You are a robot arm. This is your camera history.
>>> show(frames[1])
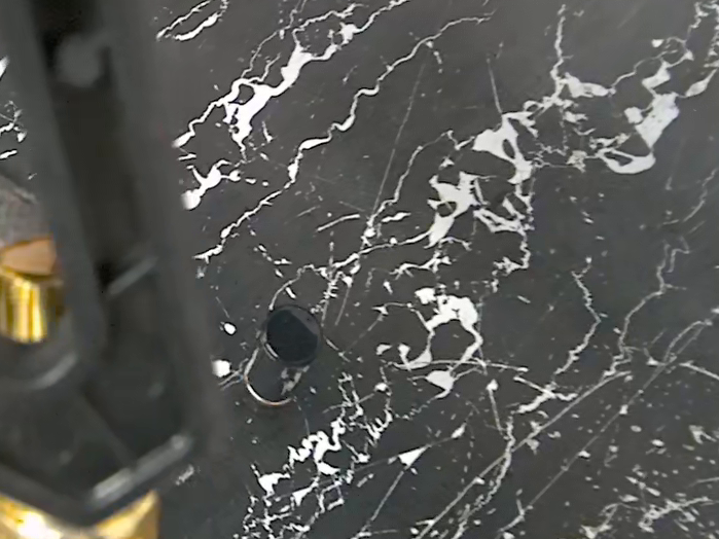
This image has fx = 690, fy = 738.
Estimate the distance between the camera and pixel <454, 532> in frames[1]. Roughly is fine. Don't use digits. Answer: twelve inches
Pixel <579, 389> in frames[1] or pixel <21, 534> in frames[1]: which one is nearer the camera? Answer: pixel <21, 534> in frames[1]
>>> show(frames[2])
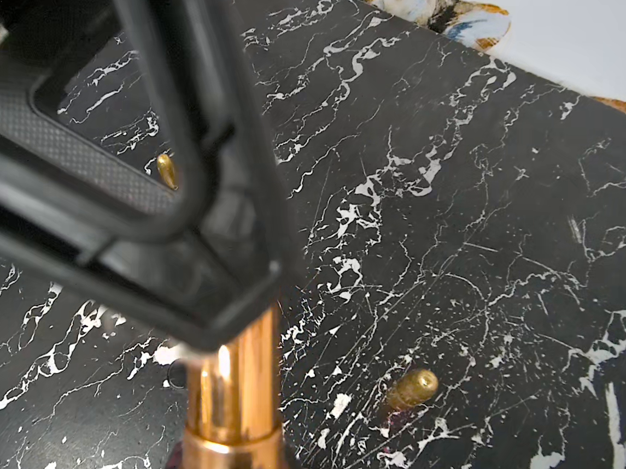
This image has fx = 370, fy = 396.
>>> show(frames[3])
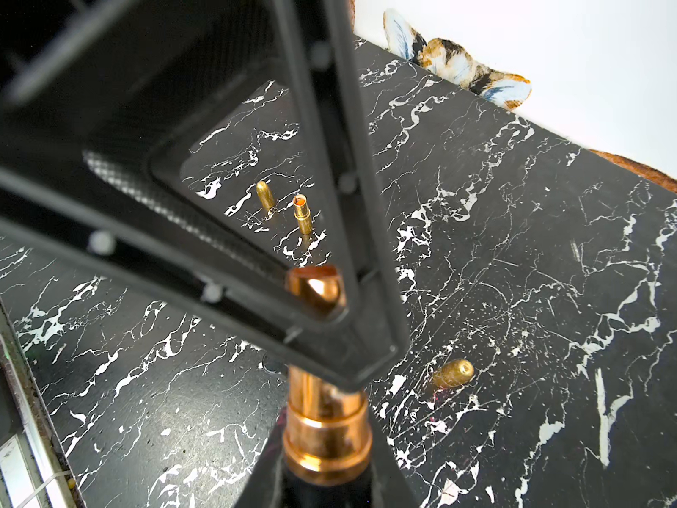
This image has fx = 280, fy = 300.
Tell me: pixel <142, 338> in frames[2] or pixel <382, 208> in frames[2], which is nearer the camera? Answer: pixel <142, 338> in frames[2]
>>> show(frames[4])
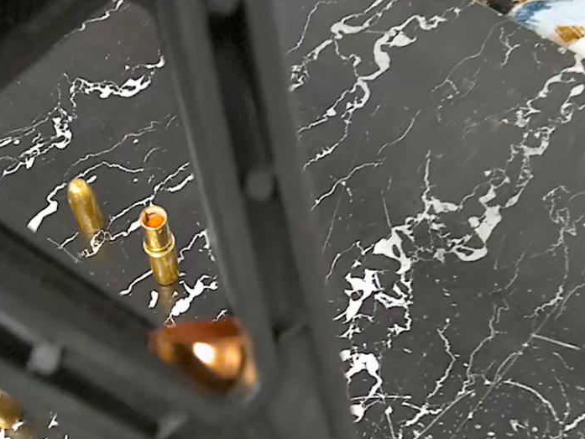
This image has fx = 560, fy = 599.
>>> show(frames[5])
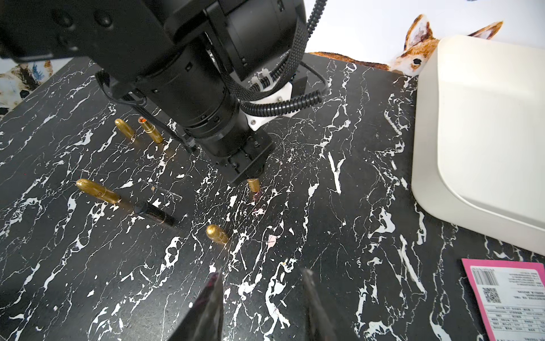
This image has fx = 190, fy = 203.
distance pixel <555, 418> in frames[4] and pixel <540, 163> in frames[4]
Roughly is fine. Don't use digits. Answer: seven inches
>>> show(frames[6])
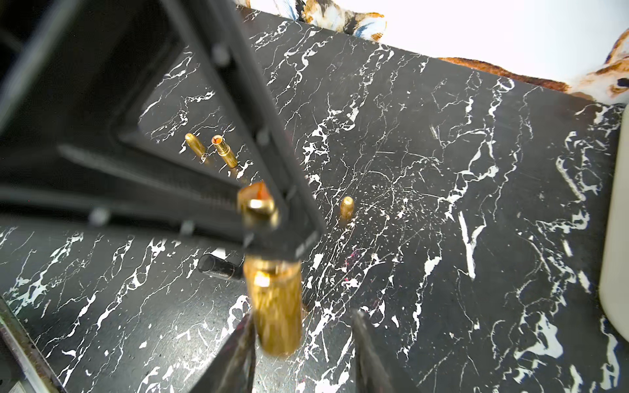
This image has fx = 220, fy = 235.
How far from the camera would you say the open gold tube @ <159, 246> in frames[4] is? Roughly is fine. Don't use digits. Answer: thirteen inches
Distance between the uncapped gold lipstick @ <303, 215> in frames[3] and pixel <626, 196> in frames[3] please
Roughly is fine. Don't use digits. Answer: sixteen inches
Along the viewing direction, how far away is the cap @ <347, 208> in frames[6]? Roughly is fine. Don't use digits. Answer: eleven inches
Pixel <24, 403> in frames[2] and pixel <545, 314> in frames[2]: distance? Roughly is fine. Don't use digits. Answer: eighteen inches
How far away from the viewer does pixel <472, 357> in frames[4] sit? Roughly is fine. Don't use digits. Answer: fourteen inches
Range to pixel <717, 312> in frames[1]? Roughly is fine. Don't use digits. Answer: fourteen inches
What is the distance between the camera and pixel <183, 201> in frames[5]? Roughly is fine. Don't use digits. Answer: thirteen inches
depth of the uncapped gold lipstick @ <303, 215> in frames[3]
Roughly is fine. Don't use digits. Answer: fourteen inches
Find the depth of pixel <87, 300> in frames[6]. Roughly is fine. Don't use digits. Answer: twelve inches
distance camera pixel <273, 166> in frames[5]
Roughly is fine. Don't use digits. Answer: fourteen inches
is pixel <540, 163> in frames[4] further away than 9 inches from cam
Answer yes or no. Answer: yes
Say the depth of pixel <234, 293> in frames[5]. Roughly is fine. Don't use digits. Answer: eleven inches
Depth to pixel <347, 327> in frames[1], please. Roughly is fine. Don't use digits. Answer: thirteen inches
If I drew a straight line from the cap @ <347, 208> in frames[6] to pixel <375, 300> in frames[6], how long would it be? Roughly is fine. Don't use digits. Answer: four inches
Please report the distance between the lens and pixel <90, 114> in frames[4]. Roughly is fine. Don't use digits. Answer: eighteen inches
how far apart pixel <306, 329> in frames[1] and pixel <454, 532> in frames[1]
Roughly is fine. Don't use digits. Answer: three inches
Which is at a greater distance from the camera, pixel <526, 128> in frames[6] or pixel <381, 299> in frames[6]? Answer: pixel <526, 128> in frames[6]
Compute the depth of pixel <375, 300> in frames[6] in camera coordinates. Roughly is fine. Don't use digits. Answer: eleven inches
